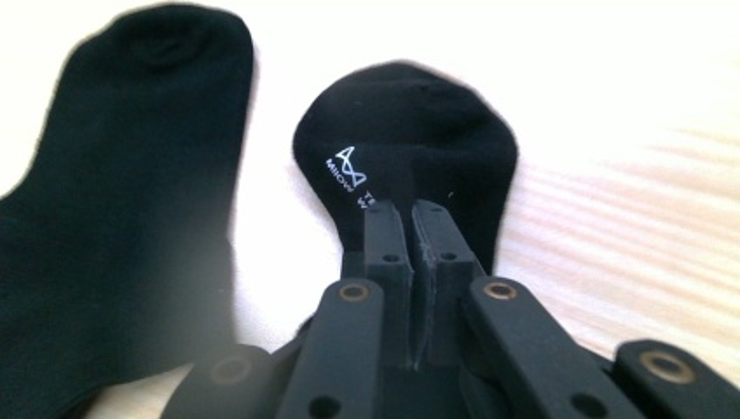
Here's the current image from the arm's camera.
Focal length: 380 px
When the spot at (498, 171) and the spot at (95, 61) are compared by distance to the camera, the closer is the spot at (498, 171).
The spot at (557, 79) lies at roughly 173 mm from the camera.
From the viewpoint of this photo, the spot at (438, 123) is 150 mm away.
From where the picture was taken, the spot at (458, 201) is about 133 mm away.
